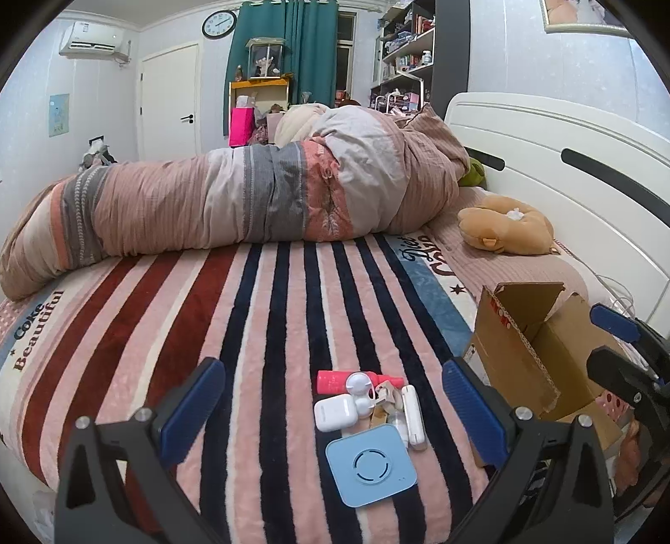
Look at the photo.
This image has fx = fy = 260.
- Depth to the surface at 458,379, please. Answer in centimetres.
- around 9.2 cm
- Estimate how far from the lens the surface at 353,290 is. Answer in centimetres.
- around 52.2 cm
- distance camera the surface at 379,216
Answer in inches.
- around 26.1 in
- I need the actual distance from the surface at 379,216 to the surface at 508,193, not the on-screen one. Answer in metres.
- around 0.638 m
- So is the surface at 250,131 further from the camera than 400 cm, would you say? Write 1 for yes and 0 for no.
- 0
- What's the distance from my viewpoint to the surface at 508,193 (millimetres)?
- around 844 mm
